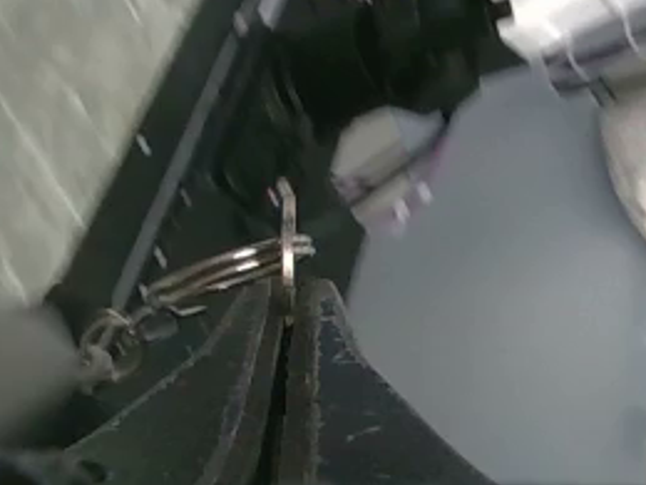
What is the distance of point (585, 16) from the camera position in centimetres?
45.0

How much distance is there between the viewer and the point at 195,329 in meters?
0.484

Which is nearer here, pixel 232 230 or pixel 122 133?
pixel 122 133

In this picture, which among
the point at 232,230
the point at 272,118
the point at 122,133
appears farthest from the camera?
the point at 272,118

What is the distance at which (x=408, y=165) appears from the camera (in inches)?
24.68

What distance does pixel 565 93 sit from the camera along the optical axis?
0.869m

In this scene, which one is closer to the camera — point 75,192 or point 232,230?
point 75,192

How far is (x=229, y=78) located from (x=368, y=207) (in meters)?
0.118

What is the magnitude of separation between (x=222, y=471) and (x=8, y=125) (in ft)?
1.224

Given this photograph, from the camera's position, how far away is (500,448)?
0.653 m

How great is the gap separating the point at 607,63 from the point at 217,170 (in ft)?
1.490

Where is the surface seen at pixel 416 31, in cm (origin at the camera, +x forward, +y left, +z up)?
(47.3, -4.6, 10.4)

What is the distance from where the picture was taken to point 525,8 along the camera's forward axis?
449 millimetres

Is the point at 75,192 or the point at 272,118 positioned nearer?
the point at 75,192

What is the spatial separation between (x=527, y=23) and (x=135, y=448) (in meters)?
0.405

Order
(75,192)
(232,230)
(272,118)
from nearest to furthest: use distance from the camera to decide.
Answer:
1. (75,192)
2. (232,230)
3. (272,118)

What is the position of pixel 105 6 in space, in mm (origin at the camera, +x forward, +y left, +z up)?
(479, 108, 118)

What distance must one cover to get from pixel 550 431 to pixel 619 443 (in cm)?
11.1

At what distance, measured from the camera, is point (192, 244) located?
0.484 metres

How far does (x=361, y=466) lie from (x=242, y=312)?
5.0cm

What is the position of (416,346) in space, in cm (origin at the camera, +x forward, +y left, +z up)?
(60.6, -5.8, -6.4)

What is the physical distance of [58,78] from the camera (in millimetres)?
448

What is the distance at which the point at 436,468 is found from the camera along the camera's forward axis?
0.254 feet
